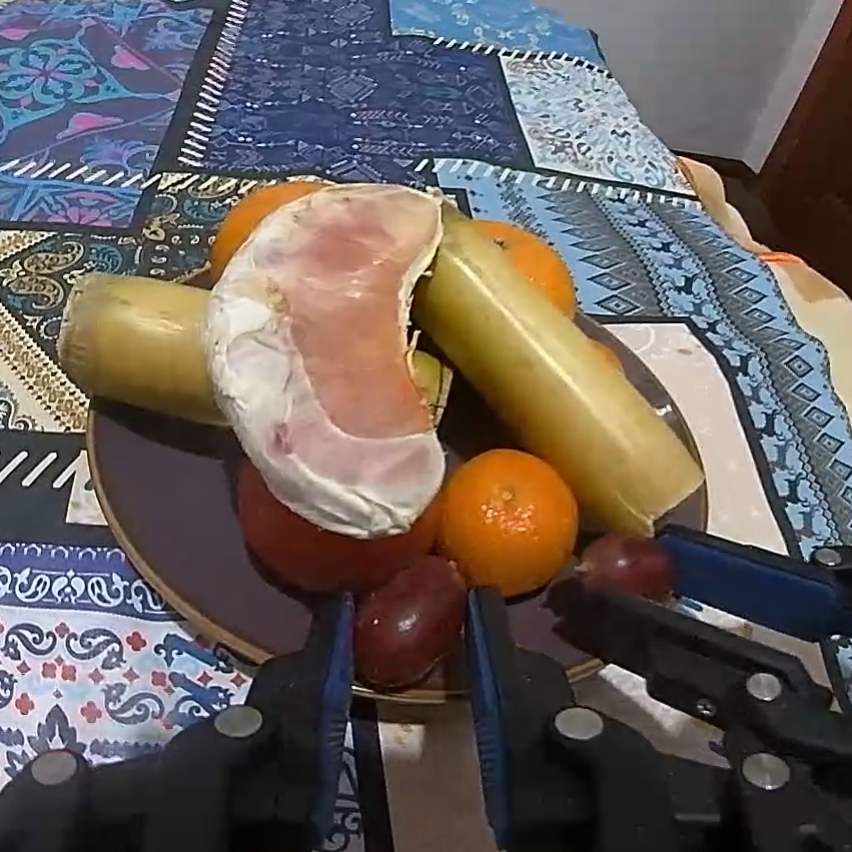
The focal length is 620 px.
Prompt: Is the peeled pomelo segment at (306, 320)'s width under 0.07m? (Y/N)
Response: Y.

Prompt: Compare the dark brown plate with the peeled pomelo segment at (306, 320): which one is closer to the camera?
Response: peeled pomelo segment

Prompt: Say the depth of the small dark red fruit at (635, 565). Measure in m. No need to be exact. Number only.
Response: 0.14

